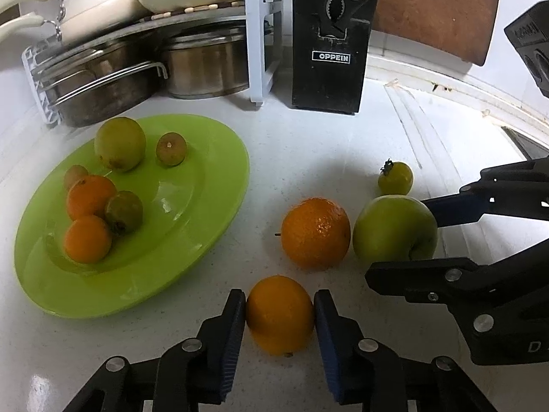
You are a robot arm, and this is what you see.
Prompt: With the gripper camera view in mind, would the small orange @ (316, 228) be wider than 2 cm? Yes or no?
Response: yes

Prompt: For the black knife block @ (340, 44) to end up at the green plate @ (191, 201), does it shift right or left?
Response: left

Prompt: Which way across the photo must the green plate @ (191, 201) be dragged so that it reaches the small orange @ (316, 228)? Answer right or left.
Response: right

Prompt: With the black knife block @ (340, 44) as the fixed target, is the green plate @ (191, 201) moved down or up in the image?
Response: up

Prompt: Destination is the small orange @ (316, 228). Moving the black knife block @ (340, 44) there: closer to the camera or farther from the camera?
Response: closer

